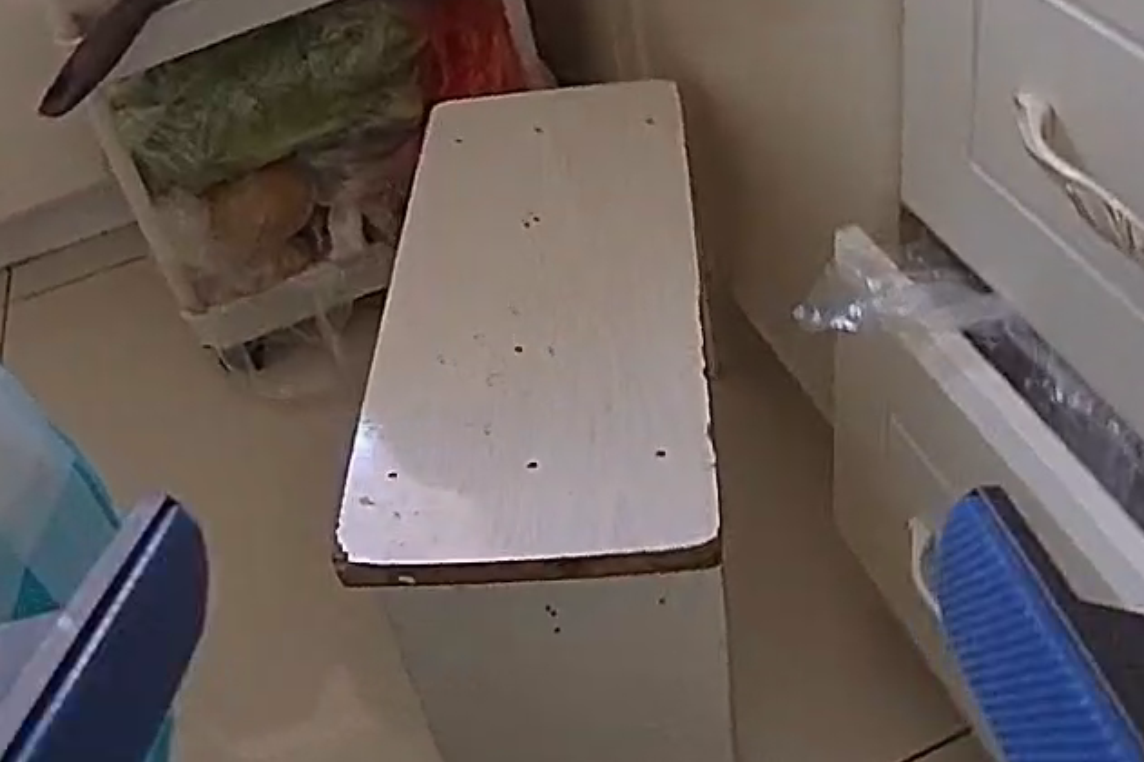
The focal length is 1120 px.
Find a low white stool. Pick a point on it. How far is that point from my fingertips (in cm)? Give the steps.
Where the fingertips would meet: at (582, 532), depth: about 12.9 cm
Low white stool: at (528, 494), depth: about 47.8 cm
Ahead = object depth - fingertip depth = 47.8 - 12.9 = 34.9 cm
Right of the fingertips: about -2.1 cm
Down from the fingertips: about 8.1 cm
Straight-line distance = sqrt(ahead^2 + right^2 + down^2) = sqrt(34.9^2 + (-2.1)^2 + 8.1^2) = 35.9 cm
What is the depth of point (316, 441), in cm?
87.6
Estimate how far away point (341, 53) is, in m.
0.870
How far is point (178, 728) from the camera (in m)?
0.676
